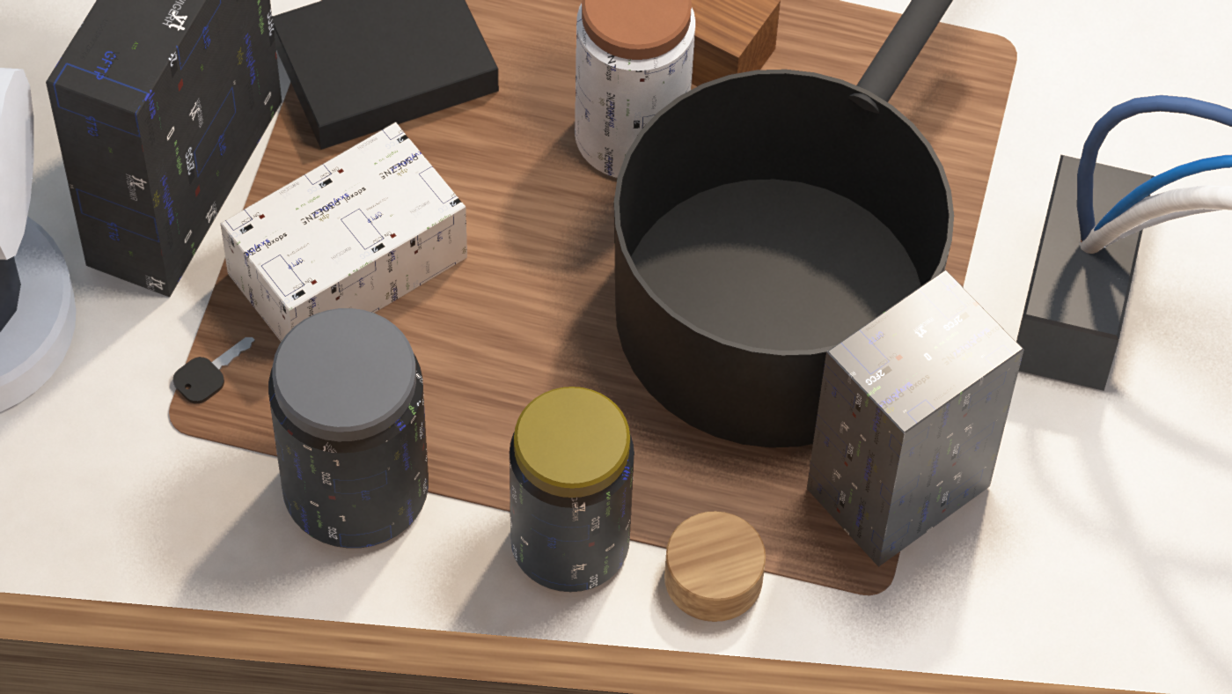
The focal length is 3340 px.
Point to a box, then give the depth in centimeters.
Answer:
(912,417), 183.6 centimeters

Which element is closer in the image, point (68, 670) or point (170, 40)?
point (68, 670)

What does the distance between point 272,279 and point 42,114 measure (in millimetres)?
233

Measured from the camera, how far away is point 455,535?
197.8cm

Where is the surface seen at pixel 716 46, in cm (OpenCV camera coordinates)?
(6.3, -18.9, 209.6)

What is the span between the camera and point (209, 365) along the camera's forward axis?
6.651 ft

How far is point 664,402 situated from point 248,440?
0.825 ft

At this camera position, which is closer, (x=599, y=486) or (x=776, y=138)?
(x=599, y=486)

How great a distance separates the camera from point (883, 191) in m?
2.064

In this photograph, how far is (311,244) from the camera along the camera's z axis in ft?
6.585

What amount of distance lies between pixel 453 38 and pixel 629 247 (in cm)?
18.8

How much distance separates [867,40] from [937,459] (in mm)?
375

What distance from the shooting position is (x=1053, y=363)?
79.64 inches

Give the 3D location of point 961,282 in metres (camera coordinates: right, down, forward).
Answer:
(0.214, -0.040, 2.072)

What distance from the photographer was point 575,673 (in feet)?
4.284

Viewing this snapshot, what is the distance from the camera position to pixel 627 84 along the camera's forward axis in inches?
79.18

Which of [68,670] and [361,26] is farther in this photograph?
[361,26]

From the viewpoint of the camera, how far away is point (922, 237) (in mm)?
2042
